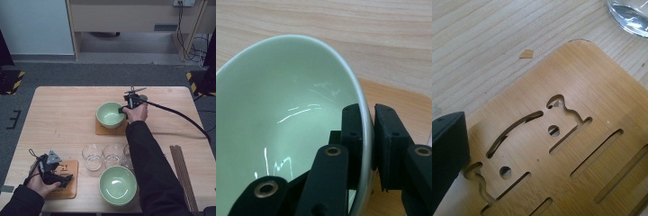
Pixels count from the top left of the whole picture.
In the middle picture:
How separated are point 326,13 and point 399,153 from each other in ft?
0.606

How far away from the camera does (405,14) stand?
0.559 feet

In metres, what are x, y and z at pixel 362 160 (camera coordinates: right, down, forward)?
(0.015, 0.021, 0.075)

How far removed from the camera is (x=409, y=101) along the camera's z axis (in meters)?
0.140

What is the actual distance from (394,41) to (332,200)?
15.5cm

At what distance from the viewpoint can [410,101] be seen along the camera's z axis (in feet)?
0.459

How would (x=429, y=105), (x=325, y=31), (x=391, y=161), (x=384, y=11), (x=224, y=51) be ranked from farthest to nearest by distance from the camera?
(x=224, y=51) → (x=325, y=31) → (x=384, y=11) → (x=429, y=105) → (x=391, y=161)

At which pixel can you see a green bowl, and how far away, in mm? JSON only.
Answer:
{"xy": [273, 135], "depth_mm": 176}

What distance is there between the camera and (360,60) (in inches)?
6.80

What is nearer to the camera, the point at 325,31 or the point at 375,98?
the point at 375,98

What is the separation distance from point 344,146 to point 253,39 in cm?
21.4

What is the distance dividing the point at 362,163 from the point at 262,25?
22.4cm

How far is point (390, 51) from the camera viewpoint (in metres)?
0.164

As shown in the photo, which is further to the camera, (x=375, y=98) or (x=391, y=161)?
(x=375, y=98)

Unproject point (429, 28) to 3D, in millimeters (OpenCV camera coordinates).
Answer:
(91, -69, 156)

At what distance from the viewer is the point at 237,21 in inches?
10.48

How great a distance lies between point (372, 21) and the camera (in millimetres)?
182

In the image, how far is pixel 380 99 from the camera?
0.151 m
